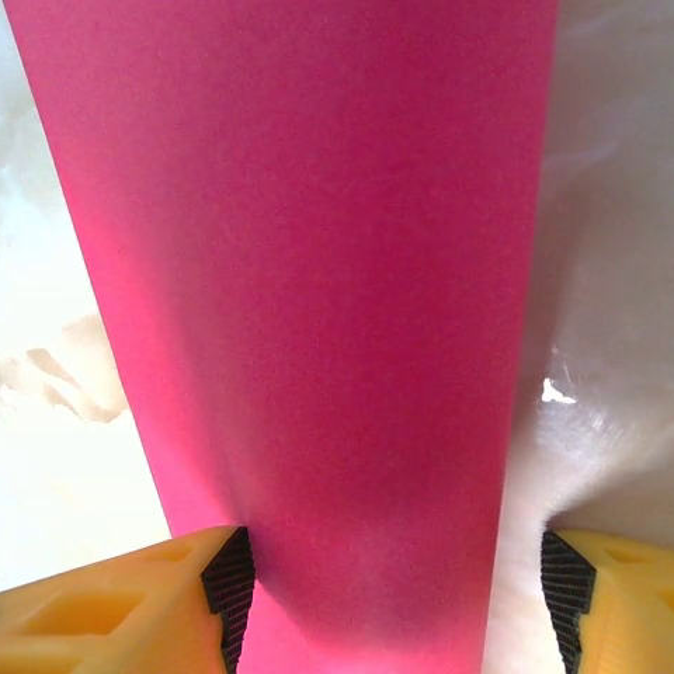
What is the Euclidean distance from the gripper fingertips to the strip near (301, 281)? Approximately 4.9 centimeters.
